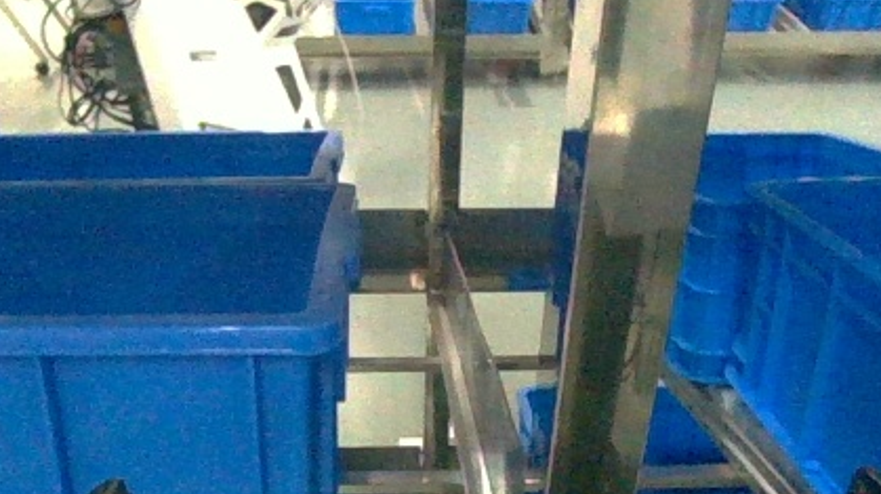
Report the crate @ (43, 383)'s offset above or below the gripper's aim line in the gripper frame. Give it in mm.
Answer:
Move 168 mm down.
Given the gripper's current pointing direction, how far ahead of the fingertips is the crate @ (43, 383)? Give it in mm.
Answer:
Estimated 249 mm.
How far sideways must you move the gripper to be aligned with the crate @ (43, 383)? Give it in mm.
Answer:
Around 184 mm left.
